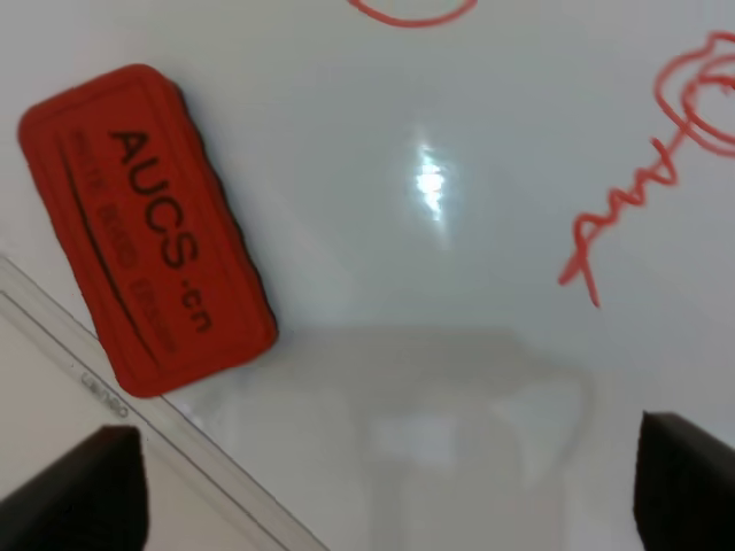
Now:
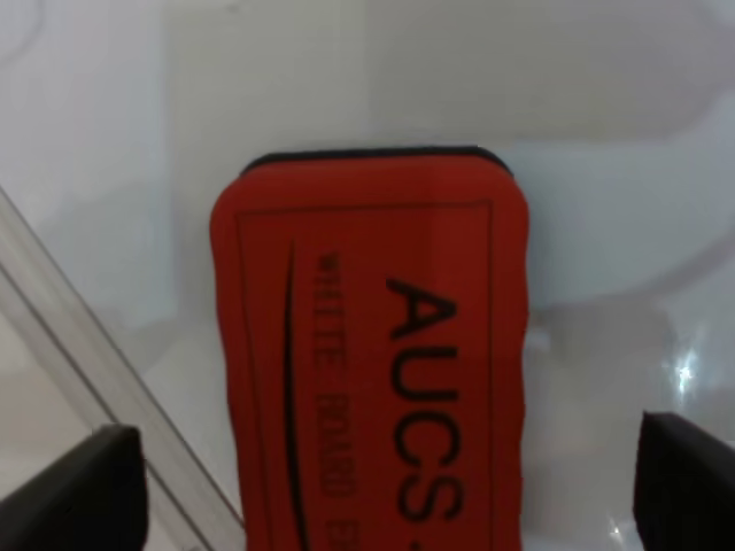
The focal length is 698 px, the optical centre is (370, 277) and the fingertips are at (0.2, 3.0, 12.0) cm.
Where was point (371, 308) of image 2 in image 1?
[105, 148]
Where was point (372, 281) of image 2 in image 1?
[102, 137]
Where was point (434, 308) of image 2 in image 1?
[137, 139]
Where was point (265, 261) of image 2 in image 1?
[45, 141]
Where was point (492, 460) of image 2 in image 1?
[203, 215]
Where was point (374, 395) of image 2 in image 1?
[126, 198]
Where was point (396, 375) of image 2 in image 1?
[133, 183]
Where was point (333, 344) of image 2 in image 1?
[95, 178]
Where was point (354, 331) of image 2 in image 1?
[102, 166]
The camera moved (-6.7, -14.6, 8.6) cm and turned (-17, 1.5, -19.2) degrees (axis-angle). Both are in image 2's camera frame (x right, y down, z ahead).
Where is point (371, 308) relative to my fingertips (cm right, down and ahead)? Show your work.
Match in image 1: (105, 148)
Lens distortion: small
Corrected for the turn = (105, 148) rotated by (17, -1.5, 19.2) degrees = (151, -185)
Shift in y = -185 - 308 = -493 px
Pixels from centre = -185 - 277 = -462 px
Depth = (focal length * move down - pixels from centre * move ahead) / shift = (698 * (-14.6) - (-462) * 8.6) / (-493) = (-10190.8 - (-3973.2)) / (-493) = -6217.6 / (-493) = 12.6 cm
Right of the camera = (x - centre x) * depth / focal length = (371 - 370) * 12.6 / 698 = 0.0 cm
Down from the camera = (y - centre y) * depth / focal length = (308 - 277) * 12.6 / 698 = 0.6 cm
Offset = (right, down, depth) - fingertips = (0.0, 0.6, 12.6) - (0.2, 3.0, 12.0) = (-0.2, -2.4, 0.6) cm
Between the fingers? no
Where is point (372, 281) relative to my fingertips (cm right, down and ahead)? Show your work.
Match in image 1: (102, 137)
Lens distortion: small
Corrected for the turn = (102, 137) rotated by (17, -1.5, 19.2) degrees = (151, -200)
Shift in y = -200 - 281 = -481 px
Pixels from centre = -200 - 277 = -477 px
Depth = (focal length * move down - pixels from centre * move ahead) / shift = (698 * (-14.6) - (-477) * 8.6) / (-481) = (-10190.8 - (-4102.2)) / (-481) = -6088.6 / (-481) = 12.7 cm
Right of the camera = (x - centre x) * depth / focal length = (372 - 370) * 12.7 / 698 = 0.0 cm
Down from the camera = (y - centre y) * depth / focal length = (281 - 277) * 12.7 / 698 = 0.1 cm
Offset = (right, down, depth) - fingertips = (0.0, 0.1, 12.7) - (0.2, 3.0, 12.0) = (-0.2, -2.9, 0.7) cm
Between the fingers? no
